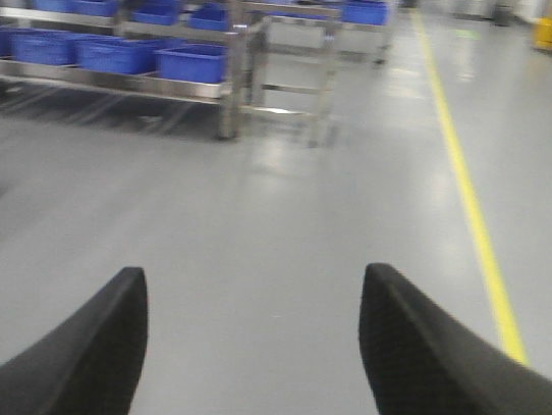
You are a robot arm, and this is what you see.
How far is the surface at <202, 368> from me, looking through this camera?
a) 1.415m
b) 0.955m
a)

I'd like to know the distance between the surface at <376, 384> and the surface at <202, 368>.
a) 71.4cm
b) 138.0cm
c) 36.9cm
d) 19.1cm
b)

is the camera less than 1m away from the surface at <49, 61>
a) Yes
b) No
b)

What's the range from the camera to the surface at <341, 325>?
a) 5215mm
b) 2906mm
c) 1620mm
c)

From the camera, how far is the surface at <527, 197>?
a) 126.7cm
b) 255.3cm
b)

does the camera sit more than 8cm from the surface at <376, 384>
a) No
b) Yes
b)

